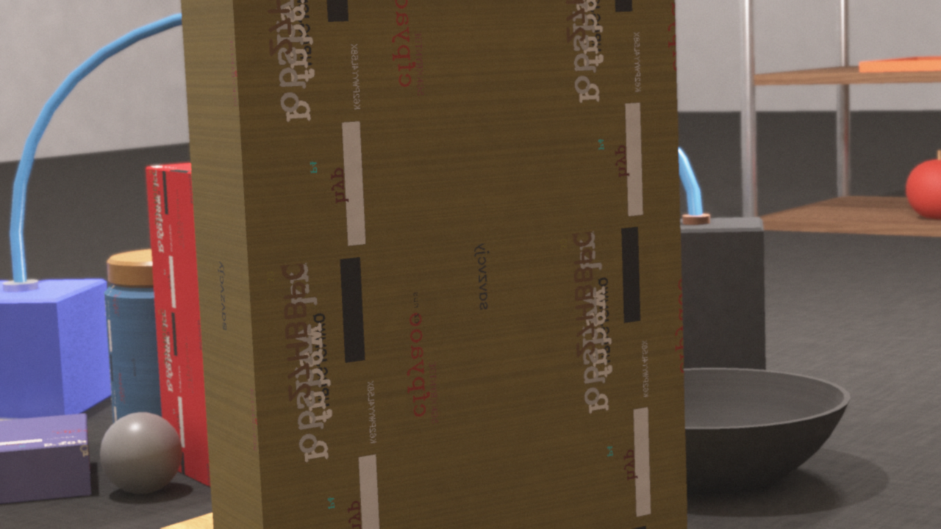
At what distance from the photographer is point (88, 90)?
3.835m

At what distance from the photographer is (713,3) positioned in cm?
452.9

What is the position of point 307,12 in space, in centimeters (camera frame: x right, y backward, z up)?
(-5.8, -60.3, 9.0)

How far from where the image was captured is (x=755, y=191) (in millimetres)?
1924

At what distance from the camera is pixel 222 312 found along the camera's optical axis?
24.76 inches

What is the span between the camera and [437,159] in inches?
25.01

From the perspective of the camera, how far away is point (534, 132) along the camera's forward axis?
65.5 cm

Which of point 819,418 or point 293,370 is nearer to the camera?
point 293,370

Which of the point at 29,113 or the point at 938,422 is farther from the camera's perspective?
the point at 29,113

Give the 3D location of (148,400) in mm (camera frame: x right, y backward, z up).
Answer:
(-182, -959, -77)

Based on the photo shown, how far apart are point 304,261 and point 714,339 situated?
0.451 m

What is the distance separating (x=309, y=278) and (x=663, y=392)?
0.553 ft

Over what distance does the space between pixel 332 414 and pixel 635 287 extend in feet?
0.461

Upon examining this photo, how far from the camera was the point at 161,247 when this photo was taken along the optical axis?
0.924 meters

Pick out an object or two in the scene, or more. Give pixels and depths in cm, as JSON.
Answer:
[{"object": "ball", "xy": [141, 452], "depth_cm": 87.5}]

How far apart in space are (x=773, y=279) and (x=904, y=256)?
0.193 metres

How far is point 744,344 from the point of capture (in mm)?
1009

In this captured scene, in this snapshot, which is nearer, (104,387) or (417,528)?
(417,528)
